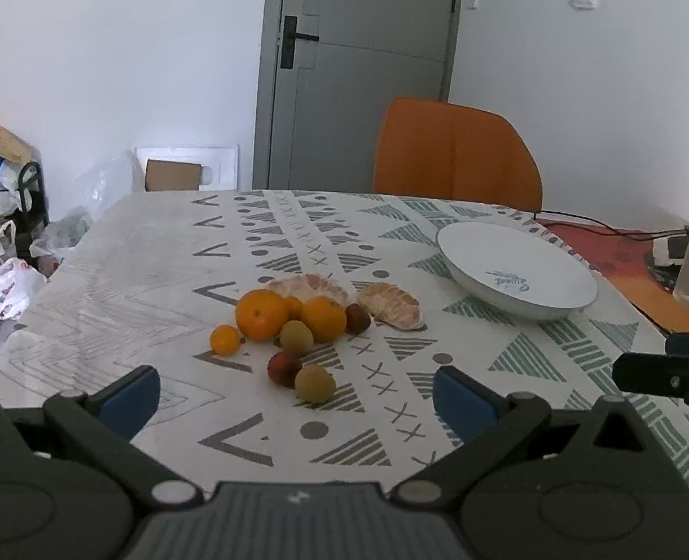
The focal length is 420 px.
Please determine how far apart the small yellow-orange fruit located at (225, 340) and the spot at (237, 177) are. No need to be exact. It comes to 63 inches.
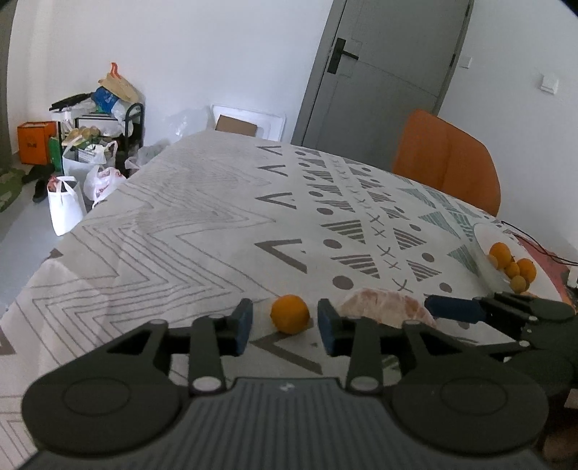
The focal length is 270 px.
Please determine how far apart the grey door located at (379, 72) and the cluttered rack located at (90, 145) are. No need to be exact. It comes to 70 inches.
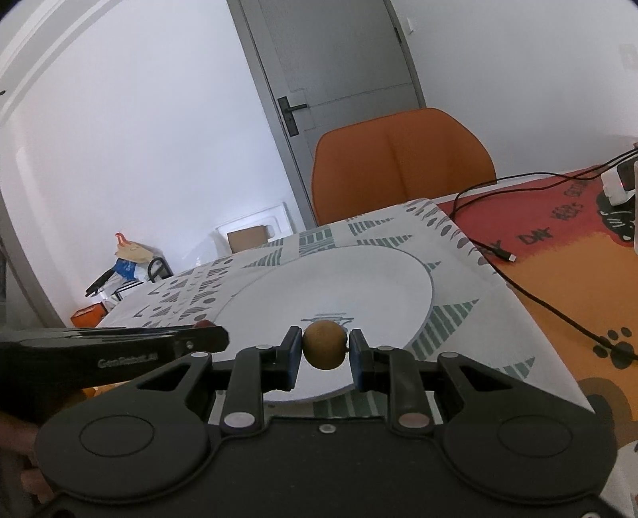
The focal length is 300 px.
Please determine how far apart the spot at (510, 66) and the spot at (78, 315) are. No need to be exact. It comes to 124 inches.
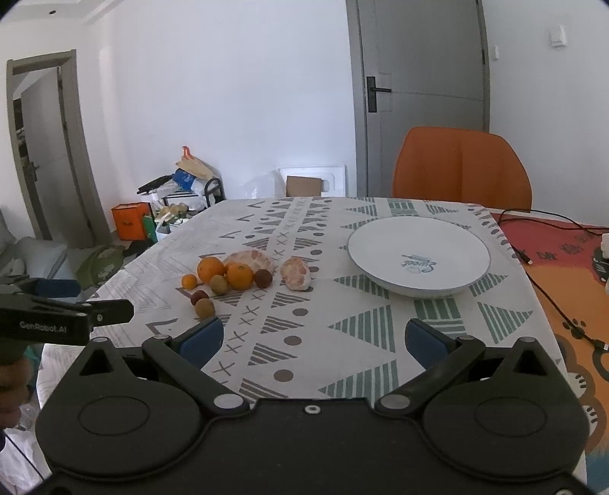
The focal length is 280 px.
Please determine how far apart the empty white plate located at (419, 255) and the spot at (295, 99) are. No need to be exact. It comes to 64 inches.
